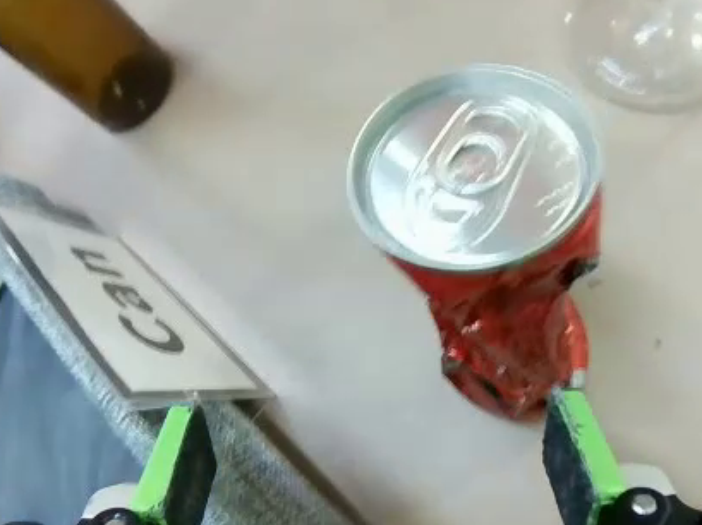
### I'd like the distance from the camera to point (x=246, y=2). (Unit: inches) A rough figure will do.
12

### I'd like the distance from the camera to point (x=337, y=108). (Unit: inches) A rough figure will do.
11

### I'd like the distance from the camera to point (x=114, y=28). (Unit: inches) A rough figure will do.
10

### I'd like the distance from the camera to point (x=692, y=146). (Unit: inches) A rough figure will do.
9

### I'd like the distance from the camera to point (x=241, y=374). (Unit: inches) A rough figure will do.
10

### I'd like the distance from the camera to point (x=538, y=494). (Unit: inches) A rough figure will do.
8

